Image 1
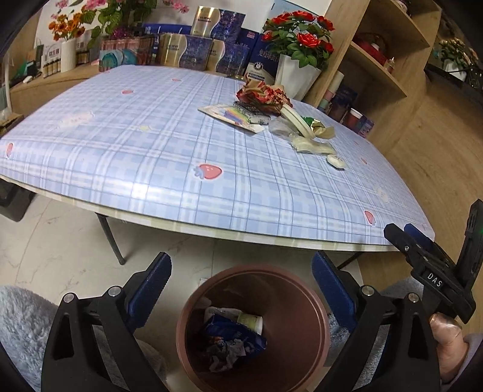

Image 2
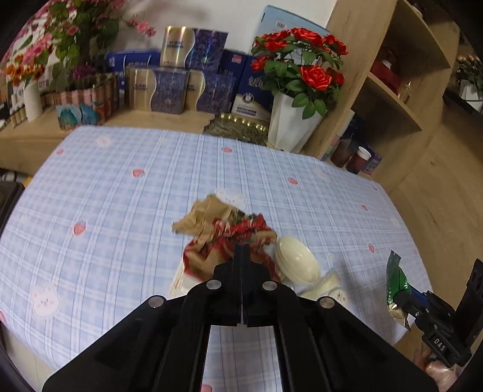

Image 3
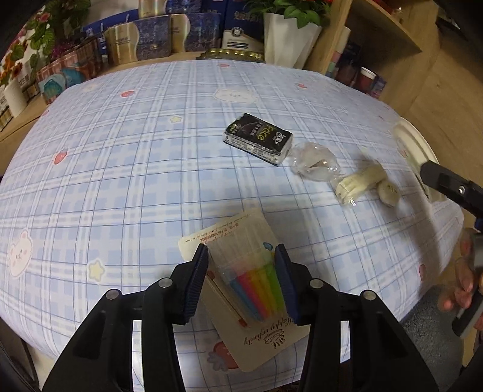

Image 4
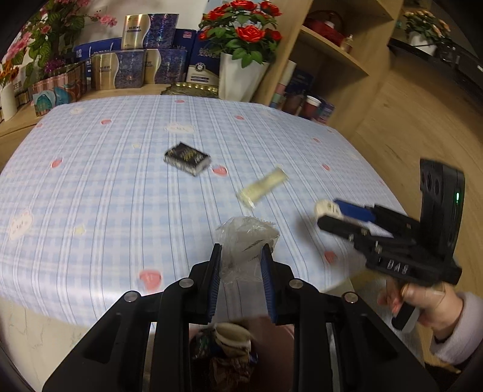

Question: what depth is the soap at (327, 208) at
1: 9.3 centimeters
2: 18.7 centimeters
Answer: 2

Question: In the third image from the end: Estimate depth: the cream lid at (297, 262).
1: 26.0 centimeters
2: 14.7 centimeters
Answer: 1

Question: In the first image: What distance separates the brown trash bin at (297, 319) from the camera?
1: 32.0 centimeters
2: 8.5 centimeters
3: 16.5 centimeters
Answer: 1

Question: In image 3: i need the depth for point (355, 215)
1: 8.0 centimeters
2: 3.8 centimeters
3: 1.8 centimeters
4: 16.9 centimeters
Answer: 4

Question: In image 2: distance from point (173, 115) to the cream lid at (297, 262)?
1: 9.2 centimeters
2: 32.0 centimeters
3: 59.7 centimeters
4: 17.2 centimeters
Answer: 3

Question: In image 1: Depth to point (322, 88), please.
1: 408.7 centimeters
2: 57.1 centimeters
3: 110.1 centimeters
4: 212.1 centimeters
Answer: 2

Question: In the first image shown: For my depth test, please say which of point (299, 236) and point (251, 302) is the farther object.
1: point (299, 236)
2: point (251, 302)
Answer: 2

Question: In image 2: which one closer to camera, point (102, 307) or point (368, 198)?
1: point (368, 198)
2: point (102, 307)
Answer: 2

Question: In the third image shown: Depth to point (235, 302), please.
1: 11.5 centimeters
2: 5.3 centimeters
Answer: 1

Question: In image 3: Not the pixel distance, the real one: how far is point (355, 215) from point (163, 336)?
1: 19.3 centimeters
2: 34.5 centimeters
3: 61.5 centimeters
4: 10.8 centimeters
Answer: 1

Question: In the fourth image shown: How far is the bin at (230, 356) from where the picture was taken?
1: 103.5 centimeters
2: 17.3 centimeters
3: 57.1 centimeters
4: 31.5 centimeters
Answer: 4

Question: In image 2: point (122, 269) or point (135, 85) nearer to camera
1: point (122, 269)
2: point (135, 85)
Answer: 1

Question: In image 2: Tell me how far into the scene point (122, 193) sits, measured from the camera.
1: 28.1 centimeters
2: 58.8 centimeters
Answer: 1

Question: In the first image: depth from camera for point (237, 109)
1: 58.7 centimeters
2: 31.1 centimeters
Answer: 2

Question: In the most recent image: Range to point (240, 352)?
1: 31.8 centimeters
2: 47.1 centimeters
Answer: 1

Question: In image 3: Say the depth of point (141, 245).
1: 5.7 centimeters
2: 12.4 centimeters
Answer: 2

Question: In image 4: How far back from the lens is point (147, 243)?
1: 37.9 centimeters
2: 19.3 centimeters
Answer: 2

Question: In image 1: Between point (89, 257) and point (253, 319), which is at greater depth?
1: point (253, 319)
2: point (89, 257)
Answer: 2

